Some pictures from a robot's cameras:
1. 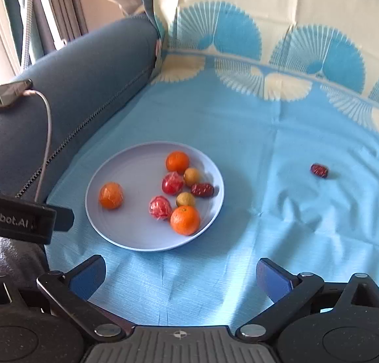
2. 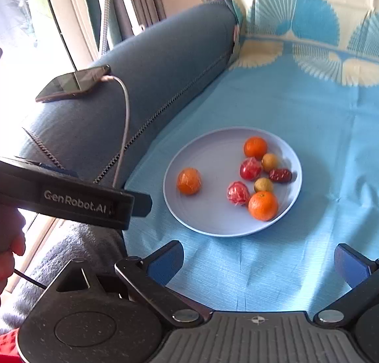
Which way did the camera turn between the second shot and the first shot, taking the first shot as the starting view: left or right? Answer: Left.
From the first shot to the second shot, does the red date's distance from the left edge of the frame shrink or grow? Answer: Grow.
